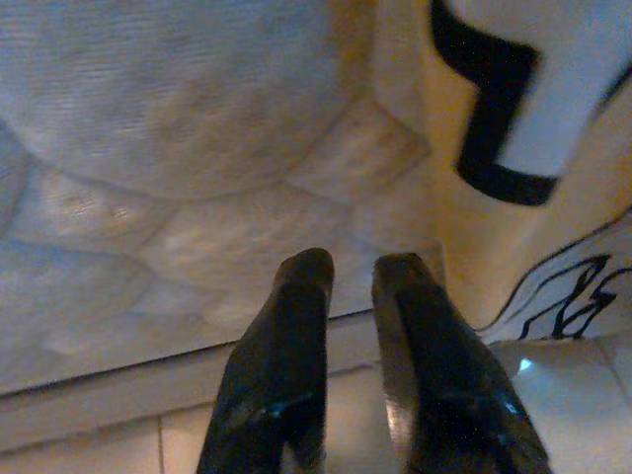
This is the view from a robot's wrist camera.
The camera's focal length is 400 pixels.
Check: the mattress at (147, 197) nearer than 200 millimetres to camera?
yes

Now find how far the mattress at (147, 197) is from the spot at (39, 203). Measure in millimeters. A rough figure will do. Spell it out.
twenty-nine millimetres

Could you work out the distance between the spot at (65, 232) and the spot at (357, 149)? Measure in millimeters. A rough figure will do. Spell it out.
ninety-two millimetres

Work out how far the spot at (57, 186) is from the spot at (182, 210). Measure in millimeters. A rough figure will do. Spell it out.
thirty-five millimetres

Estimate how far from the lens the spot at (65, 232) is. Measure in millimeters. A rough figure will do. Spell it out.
one hundred twenty-two millimetres

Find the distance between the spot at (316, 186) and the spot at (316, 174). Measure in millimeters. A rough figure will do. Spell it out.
five millimetres

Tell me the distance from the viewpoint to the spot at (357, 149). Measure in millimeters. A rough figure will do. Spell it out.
one hundred eighteen millimetres

